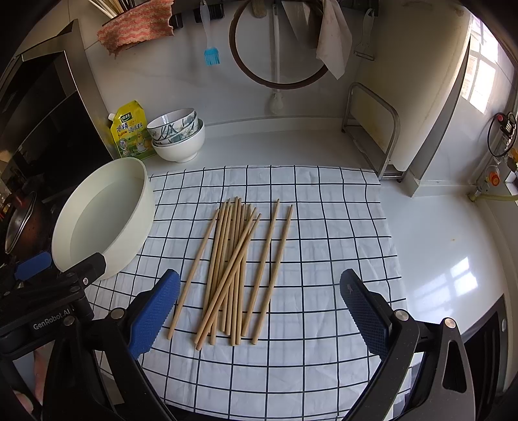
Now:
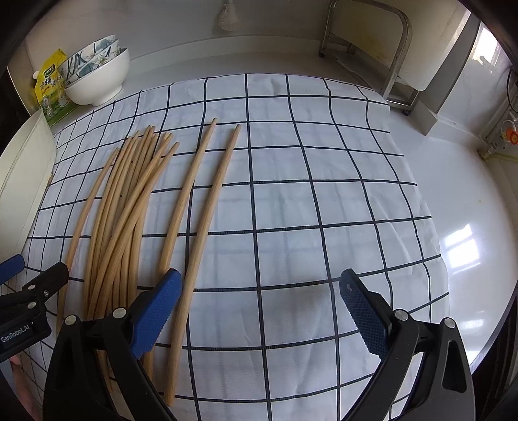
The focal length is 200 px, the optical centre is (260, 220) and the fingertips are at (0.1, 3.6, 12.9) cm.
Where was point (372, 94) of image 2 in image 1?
[371, 177]
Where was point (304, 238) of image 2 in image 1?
[323, 265]
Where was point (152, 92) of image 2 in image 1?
[234, 170]
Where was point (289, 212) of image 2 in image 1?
[316, 253]
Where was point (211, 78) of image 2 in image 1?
[273, 167]
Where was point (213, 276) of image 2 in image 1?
[282, 281]
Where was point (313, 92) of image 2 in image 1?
[333, 181]
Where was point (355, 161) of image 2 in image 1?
[353, 226]
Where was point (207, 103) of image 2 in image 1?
[272, 186]
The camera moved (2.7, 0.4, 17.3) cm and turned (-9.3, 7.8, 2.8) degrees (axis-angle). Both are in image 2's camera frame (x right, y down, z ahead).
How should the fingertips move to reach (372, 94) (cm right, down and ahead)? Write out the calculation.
Same point in image 1: (371, 177)
Lens distortion: too large to triangulate
Depth ≈ 18.6 cm
Right of the camera ≈ 14.3 cm
Down from the camera ≈ -16.1 cm
Offset = (right, down, depth) − fingertips = (14.3, -16.1, 18.6) − (0.1, 3.6, 12.9) = (14.2, -19.7, 5.7) cm
Would closing now pinch that exact spot? no
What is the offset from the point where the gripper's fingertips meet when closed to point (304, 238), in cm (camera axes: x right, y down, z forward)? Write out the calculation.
Same point in image 1: (323, 265)
Lens distortion: too large to triangulate
Depth ≈ 13.5 cm
Right of the camera = (x − centre x) × depth ÷ focal length = (304 − 260) × 13.5 ÷ 200 = 3.0 cm
Down from the camera = (y − centre y) × depth ÷ focal length = (238 − 220) × 13.5 ÷ 200 = 1.2 cm
Offset = (right, down, depth) − fingertips = (3.0, 1.2, 13.5) − (0.1, 3.6, 12.9) = (2.9, -2.4, 0.6) cm
Would closing now pinch that exact spot? no
